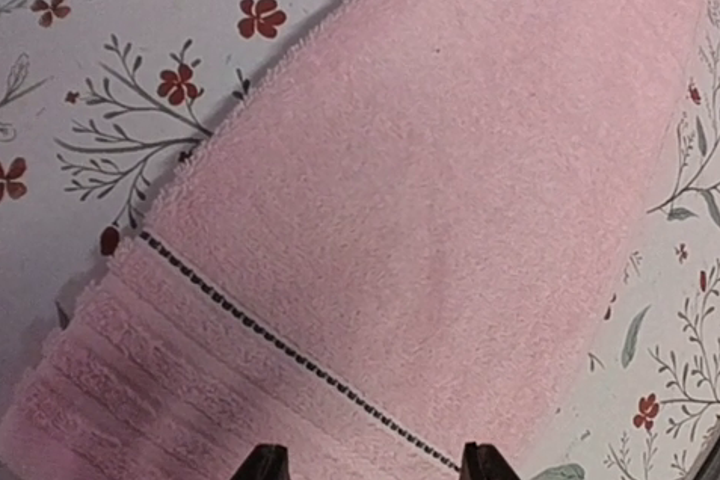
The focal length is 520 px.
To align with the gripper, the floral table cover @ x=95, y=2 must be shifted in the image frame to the right.
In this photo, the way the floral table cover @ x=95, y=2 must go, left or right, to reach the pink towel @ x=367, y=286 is right.
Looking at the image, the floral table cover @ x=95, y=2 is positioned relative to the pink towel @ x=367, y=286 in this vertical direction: up.
